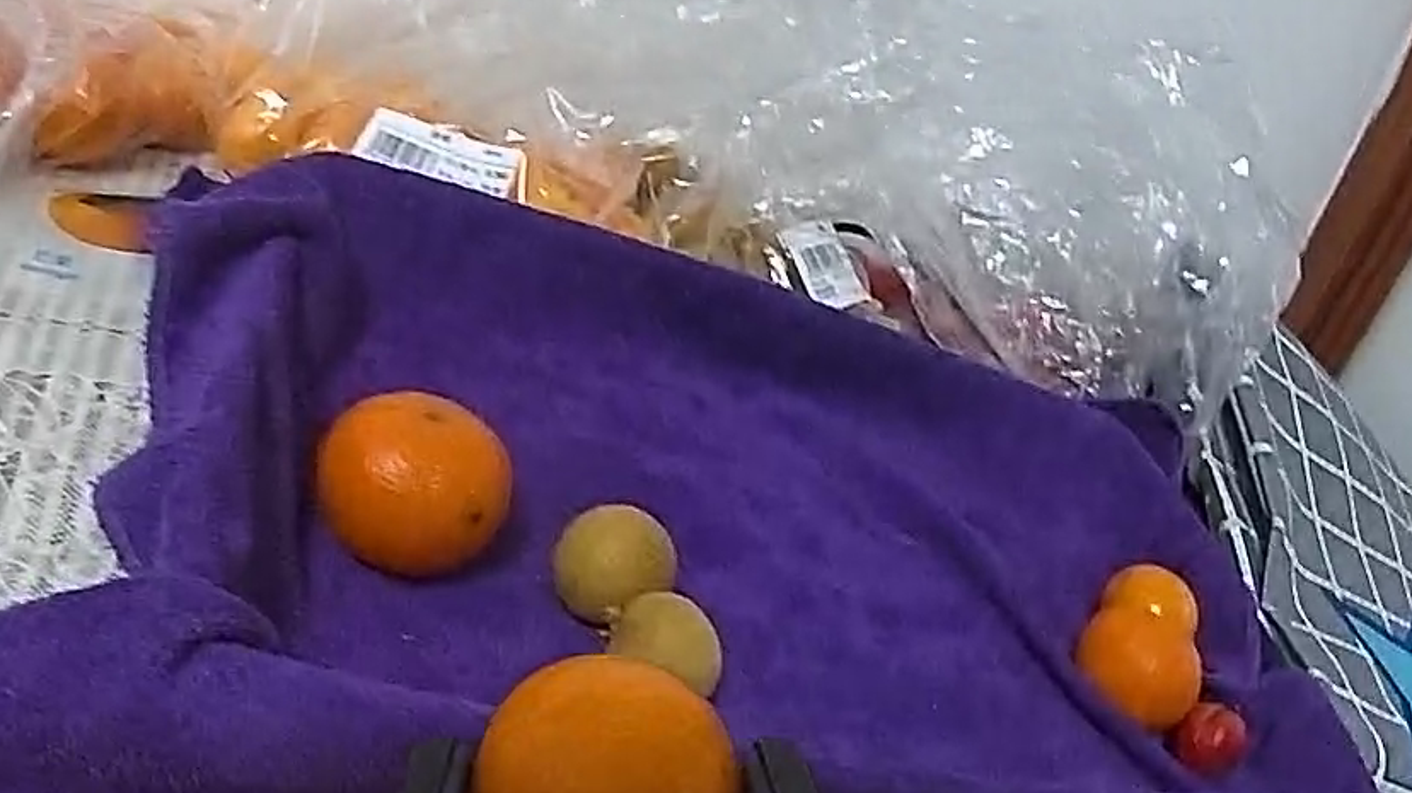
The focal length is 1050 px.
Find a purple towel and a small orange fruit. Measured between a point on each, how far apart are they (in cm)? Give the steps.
Purple towel: at (899, 527), depth ≈ 32.2 cm
Small orange fruit: at (416, 481), depth ≈ 20.9 cm
Offset in the image plane ≈ 13.1 cm
Depth offset = 32.2 - 20.9 = 11.3 cm
Total distance = √(offset in the image plane² + depth offset²) = √(13.1² + 11.3²) = 17.3 cm
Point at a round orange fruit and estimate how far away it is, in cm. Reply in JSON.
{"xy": [1136, 659], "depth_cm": 27.2}
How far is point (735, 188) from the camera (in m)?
0.398
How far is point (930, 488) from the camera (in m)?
0.352
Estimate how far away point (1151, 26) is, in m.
0.509
